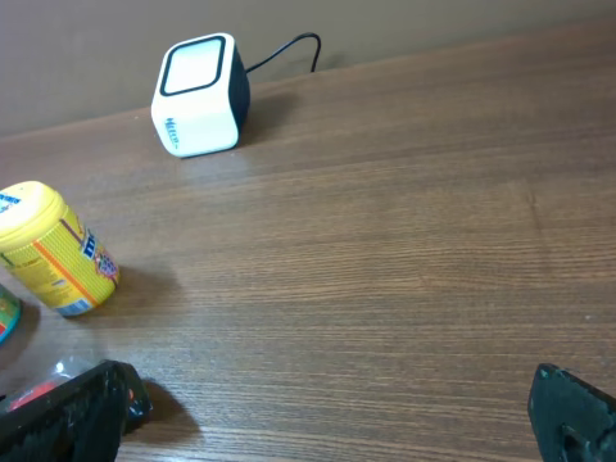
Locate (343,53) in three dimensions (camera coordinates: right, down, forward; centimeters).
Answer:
(4.8, -23.9, 55.5)

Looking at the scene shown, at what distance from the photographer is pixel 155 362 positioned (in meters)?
0.271

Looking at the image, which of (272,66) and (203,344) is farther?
(272,66)

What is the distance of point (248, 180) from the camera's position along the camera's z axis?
15.88 inches

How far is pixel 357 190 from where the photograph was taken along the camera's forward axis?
0.345 metres

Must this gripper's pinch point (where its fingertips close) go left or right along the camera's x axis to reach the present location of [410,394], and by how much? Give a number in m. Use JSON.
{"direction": "right", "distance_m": 0.047}

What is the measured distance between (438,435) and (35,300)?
0.332m

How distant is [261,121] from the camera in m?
0.491

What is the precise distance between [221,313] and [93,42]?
51.2cm

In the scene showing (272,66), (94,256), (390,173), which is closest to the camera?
(94,256)

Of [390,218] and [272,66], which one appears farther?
[272,66]

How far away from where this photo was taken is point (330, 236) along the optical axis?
312 millimetres

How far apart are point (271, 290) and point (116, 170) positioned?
1.029ft

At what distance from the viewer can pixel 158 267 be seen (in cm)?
34.2

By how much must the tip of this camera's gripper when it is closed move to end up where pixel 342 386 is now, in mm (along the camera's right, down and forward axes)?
(14, 49, 128)

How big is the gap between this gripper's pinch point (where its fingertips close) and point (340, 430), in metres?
0.129

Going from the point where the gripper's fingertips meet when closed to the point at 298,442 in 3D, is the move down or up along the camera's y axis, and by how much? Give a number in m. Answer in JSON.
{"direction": "down", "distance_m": 0.071}

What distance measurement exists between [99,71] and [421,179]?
53.4cm

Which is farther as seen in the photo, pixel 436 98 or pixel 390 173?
pixel 436 98

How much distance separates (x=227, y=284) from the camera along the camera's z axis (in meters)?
0.306

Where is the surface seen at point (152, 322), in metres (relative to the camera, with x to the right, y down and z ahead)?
(-0.109, 0.065, 0.298)

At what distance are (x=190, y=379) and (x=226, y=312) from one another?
4.9cm

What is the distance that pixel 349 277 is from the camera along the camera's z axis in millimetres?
277

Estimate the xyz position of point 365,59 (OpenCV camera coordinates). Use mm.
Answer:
(78, -231, 556)

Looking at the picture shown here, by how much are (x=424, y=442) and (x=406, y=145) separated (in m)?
0.256

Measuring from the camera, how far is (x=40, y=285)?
0.299 metres

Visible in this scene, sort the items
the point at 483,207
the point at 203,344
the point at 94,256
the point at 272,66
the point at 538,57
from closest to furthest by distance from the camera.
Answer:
the point at 203,344 < the point at 483,207 < the point at 94,256 < the point at 538,57 < the point at 272,66
